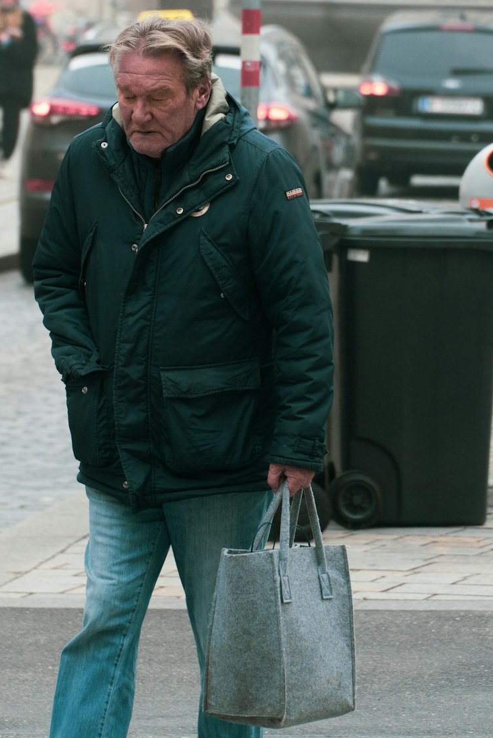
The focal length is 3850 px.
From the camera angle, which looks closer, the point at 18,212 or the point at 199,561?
the point at 199,561

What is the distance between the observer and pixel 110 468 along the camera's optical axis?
25.3 ft

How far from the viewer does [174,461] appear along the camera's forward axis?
757 cm

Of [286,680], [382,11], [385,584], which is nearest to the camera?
[286,680]

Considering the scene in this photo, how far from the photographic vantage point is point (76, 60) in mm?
27983

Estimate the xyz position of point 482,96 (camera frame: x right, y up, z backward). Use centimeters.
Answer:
(222, 256, -3618)

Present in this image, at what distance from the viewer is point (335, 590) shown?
7611 mm

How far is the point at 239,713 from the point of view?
7426 mm

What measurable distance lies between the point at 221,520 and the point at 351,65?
179ft

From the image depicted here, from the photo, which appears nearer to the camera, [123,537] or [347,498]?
[123,537]

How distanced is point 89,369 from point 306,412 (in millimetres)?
462

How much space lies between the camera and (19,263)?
30.4 m

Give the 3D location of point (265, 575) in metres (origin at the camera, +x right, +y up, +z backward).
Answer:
(0.04, -0.40, -7.38)

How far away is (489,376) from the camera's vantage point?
13.8m

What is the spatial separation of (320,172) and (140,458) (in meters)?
22.3

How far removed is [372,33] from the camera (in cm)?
6282

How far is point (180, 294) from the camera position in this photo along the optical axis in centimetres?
750

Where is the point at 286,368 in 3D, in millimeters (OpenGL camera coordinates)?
(78, 1, -7496)

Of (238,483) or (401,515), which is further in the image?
(401,515)

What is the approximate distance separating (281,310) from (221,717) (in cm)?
80

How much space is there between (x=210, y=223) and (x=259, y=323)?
10.8 inches

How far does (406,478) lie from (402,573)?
113cm

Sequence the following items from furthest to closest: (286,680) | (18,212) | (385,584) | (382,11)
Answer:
(382,11) > (18,212) > (385,584) > (286,680)
